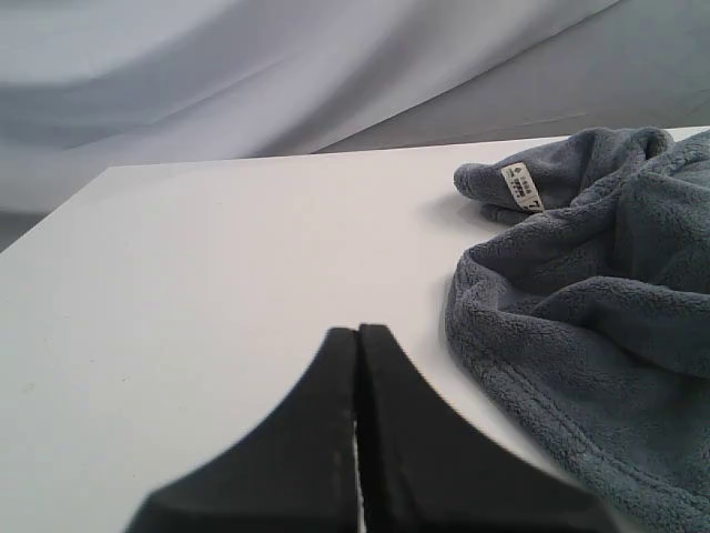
Q1. What is the fingertip distance to the towel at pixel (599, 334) in cm? Answer in a sentence.
A1. The Euclidean distance from the gripper fingertips to the towel is 25.7 cm.

Q2. how much to nudge the hand left or right for the little white tag
Give it in cm. Answer in a sentence.
A2. Compared with the fingertips, the little white tag sits off to the side by 14.1 cm to the right.

